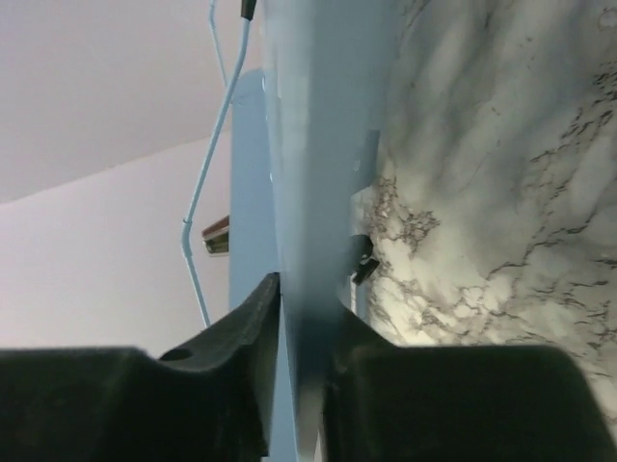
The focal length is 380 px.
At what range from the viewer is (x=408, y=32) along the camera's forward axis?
0.647 feet

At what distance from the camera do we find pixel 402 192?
0.273 m

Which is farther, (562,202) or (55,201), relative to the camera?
(55,201)

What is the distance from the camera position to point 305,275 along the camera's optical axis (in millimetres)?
84

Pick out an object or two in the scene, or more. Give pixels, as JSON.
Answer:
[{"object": "blue plate", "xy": [318, 144]}]

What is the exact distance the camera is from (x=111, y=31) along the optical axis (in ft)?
1.507

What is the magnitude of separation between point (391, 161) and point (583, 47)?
0.163 meters

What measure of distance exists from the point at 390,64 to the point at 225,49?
1.398 ft

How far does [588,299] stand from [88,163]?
0.852 meters

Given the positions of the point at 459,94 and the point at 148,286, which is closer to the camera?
the point at 459,94

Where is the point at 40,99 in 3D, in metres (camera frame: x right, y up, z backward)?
(-0.389, 0.193, -0.535)

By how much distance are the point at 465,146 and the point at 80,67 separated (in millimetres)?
532

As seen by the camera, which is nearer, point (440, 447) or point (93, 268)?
point (440, 447)

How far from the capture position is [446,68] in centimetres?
17.6

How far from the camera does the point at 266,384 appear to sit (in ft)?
0.320

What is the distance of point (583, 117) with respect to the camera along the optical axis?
0.386 feet

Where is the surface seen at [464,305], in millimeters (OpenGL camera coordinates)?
(96, -45, -237)

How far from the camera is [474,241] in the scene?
201 millimetres
